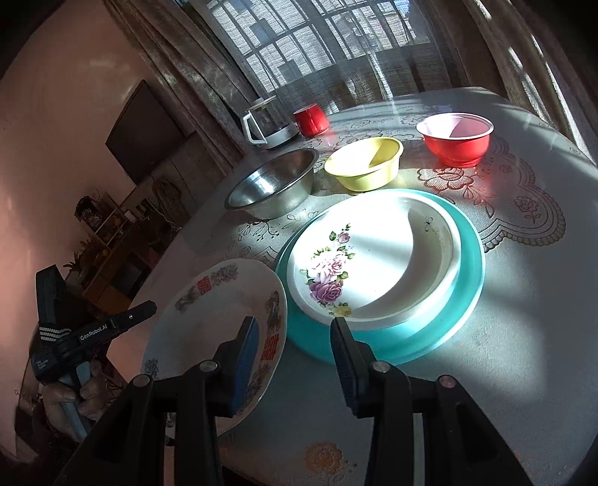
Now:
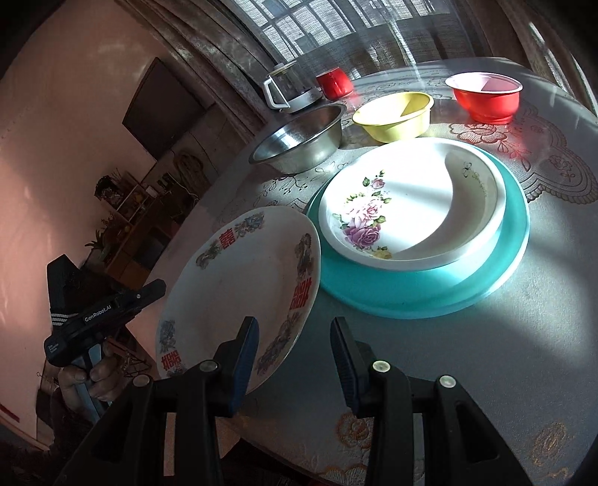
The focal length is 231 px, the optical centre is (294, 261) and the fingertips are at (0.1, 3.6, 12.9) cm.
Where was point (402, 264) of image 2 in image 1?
[358, 324]
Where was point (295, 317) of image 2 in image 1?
[265, 368]
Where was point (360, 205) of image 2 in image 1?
[326, 259]
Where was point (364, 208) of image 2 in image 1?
[330, 263]
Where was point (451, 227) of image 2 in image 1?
[407, 284]
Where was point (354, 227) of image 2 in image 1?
[319, 282]
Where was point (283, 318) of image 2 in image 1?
[255, 367]
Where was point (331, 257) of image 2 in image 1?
[297, 314]
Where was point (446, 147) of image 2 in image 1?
[409, 201]
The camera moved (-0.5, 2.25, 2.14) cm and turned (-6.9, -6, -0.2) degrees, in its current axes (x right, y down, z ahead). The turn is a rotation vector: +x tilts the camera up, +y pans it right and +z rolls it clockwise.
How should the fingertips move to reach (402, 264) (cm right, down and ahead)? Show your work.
In image 1: (358, 324)
Lens distortion: too large to triangulate
Depth ≈ 11.8 cm
Right of the camera ≈ 6.0 cm
Down from the camera ≈ 0.2 cm
Offset = (right, down, depth) - fingertips = (6.0, 0.2, 11.8) - (0.1, 3.6, 12.9) = (5.9, -3.4, -1.1) cm
Between the fingers? no
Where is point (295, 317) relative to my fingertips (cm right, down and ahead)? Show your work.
In image 1: (265, 368)
Lens distortion: too large to triangulate
Depth ≈ 13.4 cm
Right of the camera = (x - centre x) * depth / focal length = (295 - 294) * 13.4 / 231 = 0.1 cm
Down from the camera = (y - centre y) * depth / focal length = (317 - 261) * 13.4 / 231 = 3.2 cm
Offset = (right, down, depth) - fingertips = (0.1, 3.2, 13.4) - (0.1, 3.6, 12.9) = (0.0, -0.4, 0.5) cm
Between the fingers? maybe
